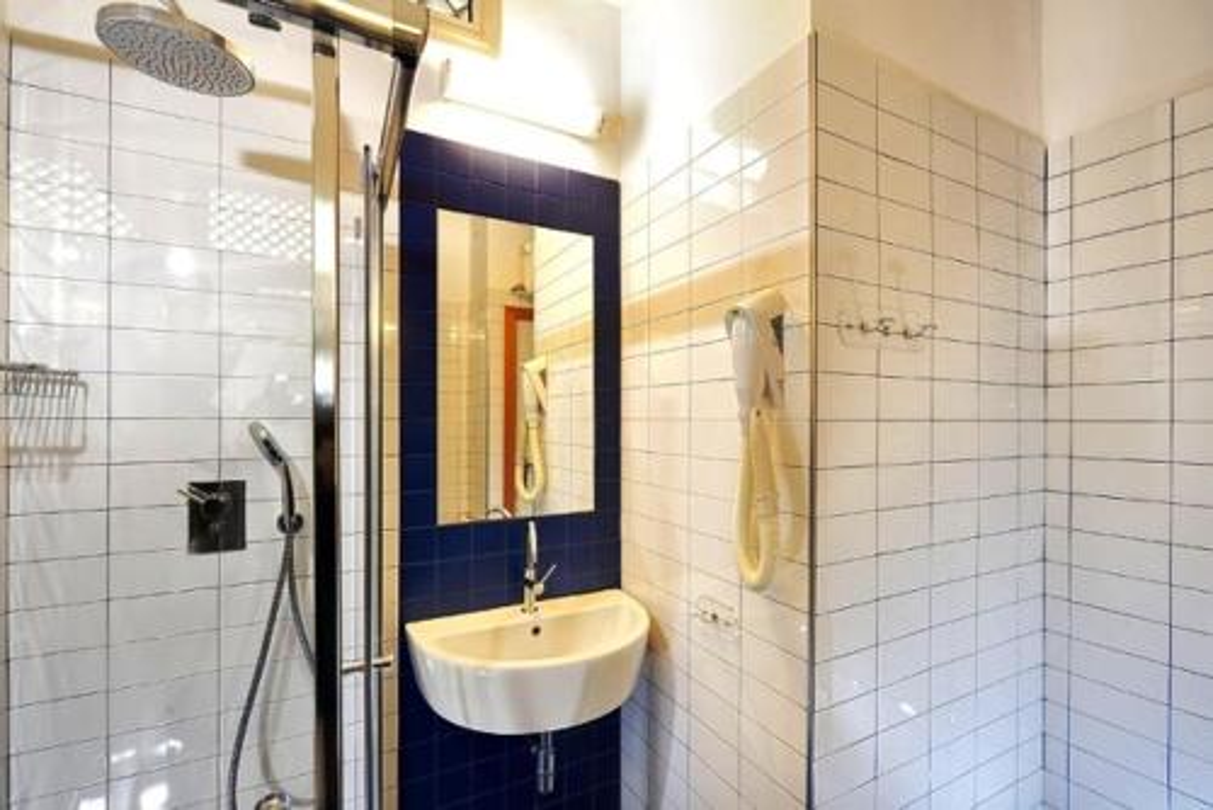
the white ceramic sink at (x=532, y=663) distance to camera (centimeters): 129.9
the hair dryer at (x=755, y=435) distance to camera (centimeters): 124.4
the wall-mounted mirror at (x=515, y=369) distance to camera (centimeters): 164.3
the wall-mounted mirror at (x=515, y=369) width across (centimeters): 37.0
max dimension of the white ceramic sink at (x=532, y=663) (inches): 17.6
